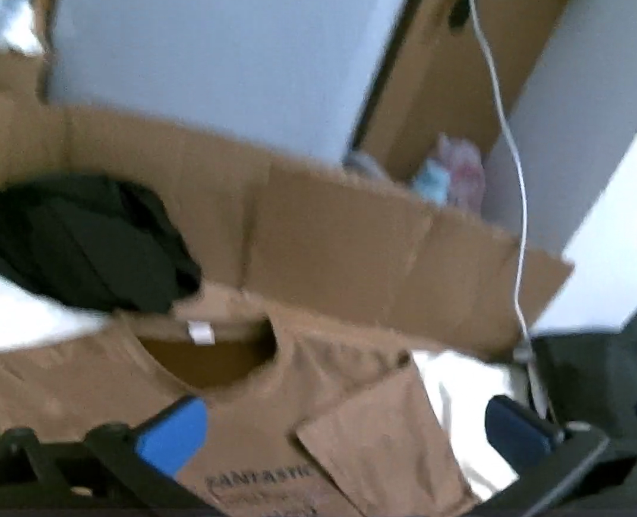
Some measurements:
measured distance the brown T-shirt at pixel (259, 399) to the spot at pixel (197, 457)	100 millimeters
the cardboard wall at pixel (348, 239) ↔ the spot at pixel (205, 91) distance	272 millimeters
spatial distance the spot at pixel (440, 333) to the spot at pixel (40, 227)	586 millimeters
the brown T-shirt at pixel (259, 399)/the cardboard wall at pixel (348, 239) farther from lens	The cardboard wall
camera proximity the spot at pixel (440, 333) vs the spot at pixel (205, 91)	The spot at pixel (205, 91)
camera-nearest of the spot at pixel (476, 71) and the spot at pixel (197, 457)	The spot at pixel (197, 457)
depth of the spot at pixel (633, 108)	484 millimeters
